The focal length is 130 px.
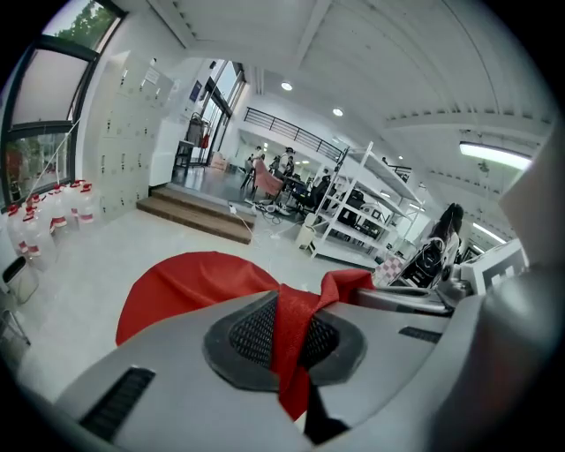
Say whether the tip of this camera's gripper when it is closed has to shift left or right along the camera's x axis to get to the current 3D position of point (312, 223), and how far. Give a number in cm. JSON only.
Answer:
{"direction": "right", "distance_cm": 61.3}

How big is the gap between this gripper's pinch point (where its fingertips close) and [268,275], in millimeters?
410

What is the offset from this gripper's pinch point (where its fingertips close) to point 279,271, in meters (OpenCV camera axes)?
(0.025, 0.427, 1.423)

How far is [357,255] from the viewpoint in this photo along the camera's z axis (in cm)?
247.8

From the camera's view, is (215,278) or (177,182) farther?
(177,182)

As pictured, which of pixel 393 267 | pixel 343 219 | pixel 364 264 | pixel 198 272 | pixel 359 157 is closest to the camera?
pixel 198 272

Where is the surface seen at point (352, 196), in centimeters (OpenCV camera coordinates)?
(157.0, -71.5, 247.5)

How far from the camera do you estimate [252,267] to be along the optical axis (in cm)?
49.9

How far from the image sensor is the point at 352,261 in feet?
7.37

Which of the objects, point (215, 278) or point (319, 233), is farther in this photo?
point (319, 233)

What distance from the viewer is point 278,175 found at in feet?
11.43

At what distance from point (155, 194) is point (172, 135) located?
954 mm

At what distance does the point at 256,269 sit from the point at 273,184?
8.297 ft

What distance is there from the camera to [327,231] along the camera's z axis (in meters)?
1.91

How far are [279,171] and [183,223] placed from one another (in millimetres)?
2812

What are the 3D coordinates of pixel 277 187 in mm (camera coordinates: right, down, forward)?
(22, -943, 2791)

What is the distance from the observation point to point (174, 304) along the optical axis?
0.856 ft

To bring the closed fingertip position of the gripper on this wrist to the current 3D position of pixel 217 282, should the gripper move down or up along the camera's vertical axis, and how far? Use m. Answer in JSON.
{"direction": "down", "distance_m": 0.108}

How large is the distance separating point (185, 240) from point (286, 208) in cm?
185.4

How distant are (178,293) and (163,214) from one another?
5.635 ft

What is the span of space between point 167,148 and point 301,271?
268.4 centimetres

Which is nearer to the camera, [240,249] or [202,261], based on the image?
[202,261]

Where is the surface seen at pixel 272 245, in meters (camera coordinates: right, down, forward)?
(-0.065, 0.226, 1.992)

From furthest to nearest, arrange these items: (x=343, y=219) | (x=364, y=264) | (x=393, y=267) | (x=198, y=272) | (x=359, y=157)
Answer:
(x=343, y=219) → (x=364, y=264) → (x=359, y=157) → (x=393, y=267) → (x=198, y=272)

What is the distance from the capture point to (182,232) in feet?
4.64

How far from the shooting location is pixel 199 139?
254.6 cm

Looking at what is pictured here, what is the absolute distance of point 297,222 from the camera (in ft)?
8.24
